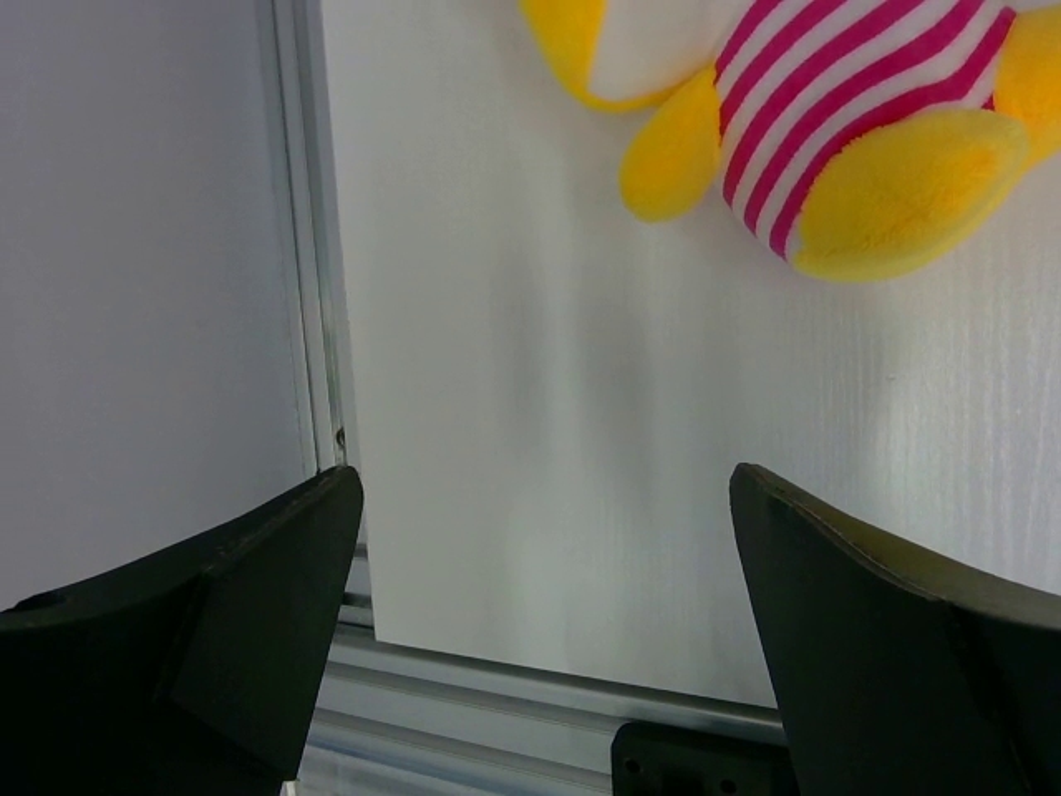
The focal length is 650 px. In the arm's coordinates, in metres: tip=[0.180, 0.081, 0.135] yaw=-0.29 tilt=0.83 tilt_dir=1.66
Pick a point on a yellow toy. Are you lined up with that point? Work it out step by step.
Yellow toy: pixel (867, 128)
Spot straight below the gripper: (658, 413)
Offset right in the picture ≈ 0.067 m
Offset up in the picture ≈ 0.085 m
Picture right, in the arm's axes = (cos(yaw), sin(yaw)) = (cos(-0.29), sin(-0.29)) = (0.958, -0.286)
Picture up, in the arm's axes = (-sin(yaw), cos(yaw)) = (0.286, 0.958)
Move = offset right × picture right + offset up × picture up = 0.067 × (0.958, -0.286) + 0.085 × (0.286, 0.958) = (0.088, 0.062) m
Target = tip + move = (0.180, 0.081) + (0.088, 0.062) = (0.268, 0.143) m
Length of the move = √(0.088² + 0.062²) = 0.108 m
Lined up (within 0.02 m)? 0.108 ≥ 0.02, so no
